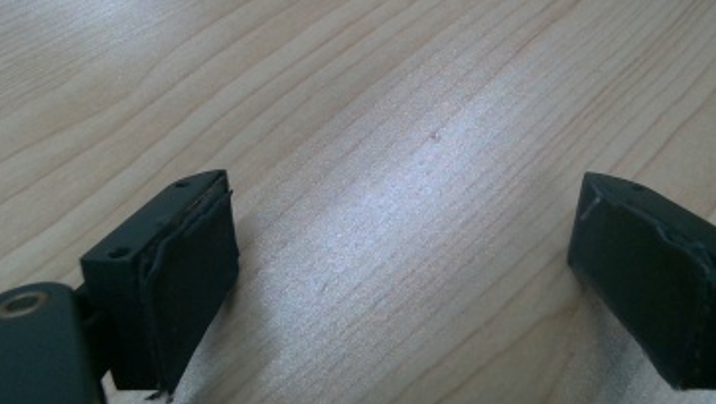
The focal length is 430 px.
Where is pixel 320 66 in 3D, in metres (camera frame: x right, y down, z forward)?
(-0.011, -0.041, 0.129)

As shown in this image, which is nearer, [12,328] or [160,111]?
[12,328]

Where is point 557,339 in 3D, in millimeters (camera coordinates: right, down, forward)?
(45, 31, 95)

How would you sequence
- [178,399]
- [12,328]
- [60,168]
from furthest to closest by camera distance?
[60,168], [178,399], [12,328]

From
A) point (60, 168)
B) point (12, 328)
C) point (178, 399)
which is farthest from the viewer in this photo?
point (60, 168)

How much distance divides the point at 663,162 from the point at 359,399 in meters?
0.102

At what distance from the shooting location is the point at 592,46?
13.1 centimetres

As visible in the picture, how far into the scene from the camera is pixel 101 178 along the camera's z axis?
0.376 feet

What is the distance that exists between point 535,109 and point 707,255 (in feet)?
0.233

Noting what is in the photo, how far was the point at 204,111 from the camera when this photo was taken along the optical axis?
0.403 ft

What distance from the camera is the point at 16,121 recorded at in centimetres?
12.3

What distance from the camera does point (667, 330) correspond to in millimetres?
66

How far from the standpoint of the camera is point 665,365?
0.219ft

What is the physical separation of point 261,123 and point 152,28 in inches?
2.04

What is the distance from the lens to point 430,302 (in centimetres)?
9.9

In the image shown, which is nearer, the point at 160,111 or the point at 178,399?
the point at 178,399

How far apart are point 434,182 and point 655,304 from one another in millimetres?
57

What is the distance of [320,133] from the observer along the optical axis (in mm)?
119

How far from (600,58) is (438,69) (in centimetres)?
5.1

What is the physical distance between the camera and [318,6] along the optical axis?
0.140 metres

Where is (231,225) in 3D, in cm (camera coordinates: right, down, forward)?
(-2.6, 0.5, 9.0)

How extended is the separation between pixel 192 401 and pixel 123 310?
3.9 centimetres
